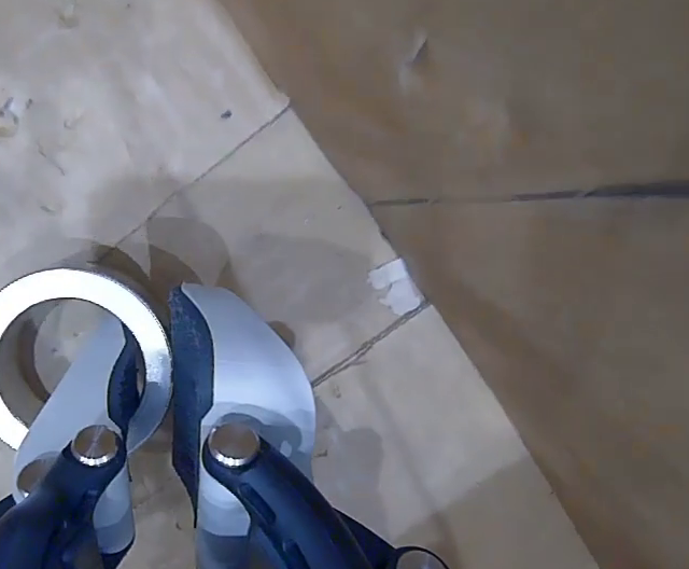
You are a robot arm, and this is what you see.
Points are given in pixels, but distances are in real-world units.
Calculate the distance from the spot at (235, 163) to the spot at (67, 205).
0.124 metres

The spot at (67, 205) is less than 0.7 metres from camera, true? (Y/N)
Y

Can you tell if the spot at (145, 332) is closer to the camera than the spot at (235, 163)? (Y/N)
Y

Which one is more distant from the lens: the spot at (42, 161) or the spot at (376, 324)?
the spot at (376, 324)

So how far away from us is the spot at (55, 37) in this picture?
0.319 metres

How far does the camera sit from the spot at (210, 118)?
0.359 metres

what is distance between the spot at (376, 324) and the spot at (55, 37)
0.309 metres

